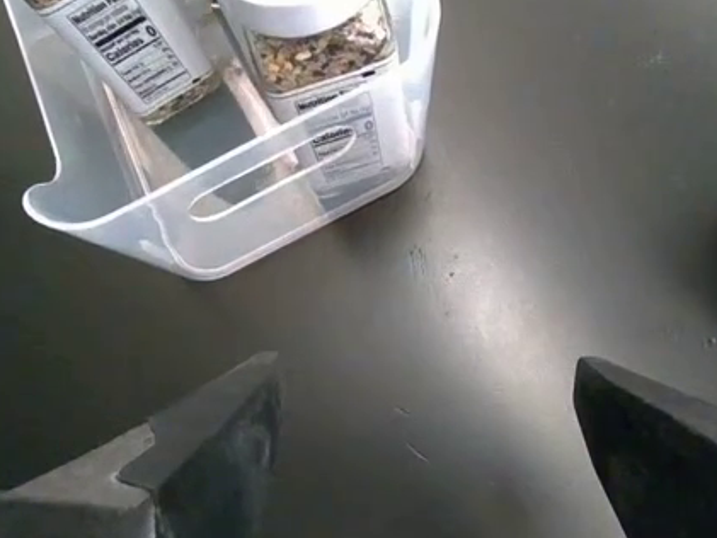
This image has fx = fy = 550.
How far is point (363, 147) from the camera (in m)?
0.190
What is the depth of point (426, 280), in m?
0.224
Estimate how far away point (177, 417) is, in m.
0.077
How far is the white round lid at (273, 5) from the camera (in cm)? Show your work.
Real size ≈ 3.7 cm
Endpoints: (222, 5), (365, 5)
Size in the image = 365 - 222 = 143 px
Depth = focal length × real size / size in the image = 550 × 3.7 / 143 = 14.2 cm
